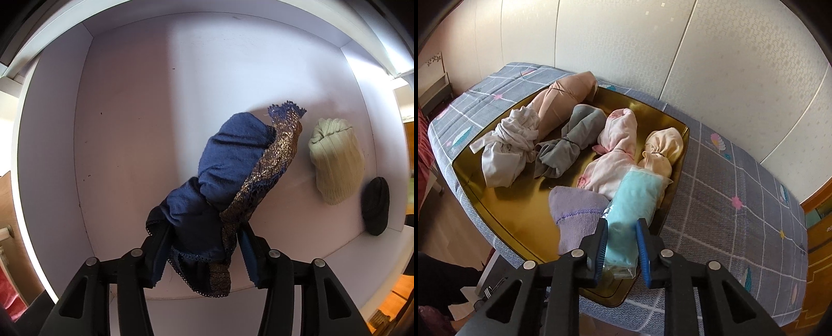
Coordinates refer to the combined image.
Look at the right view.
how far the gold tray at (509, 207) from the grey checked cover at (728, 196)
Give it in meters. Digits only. 0.407
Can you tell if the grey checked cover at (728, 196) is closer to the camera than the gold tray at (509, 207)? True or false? False
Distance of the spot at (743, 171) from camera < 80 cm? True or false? True
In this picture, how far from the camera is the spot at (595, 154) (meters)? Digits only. 0.240
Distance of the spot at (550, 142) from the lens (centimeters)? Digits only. 19.7
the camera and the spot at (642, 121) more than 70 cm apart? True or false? False
